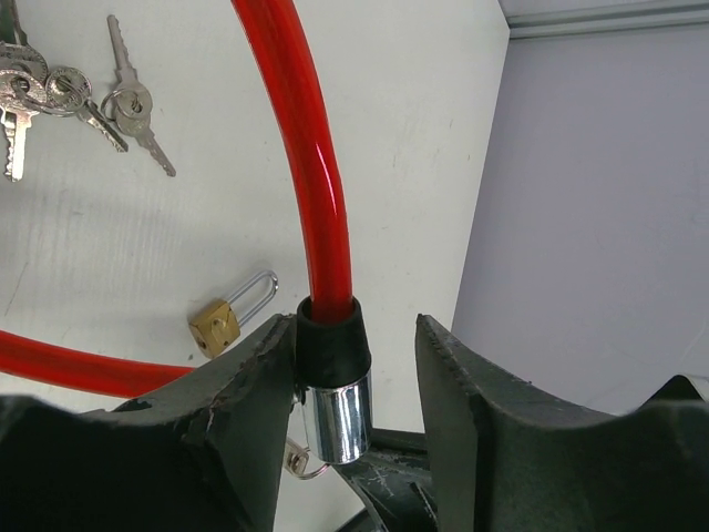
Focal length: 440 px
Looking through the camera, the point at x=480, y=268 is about 716 millimeters away.
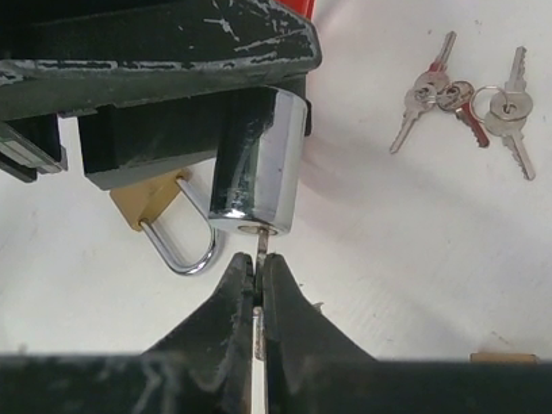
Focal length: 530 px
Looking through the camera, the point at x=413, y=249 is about 272 millimeters away.
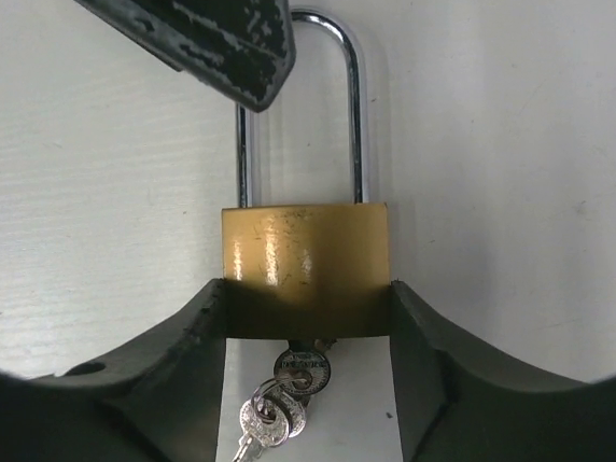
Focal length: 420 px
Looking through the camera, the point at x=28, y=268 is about 163 millimeters away.
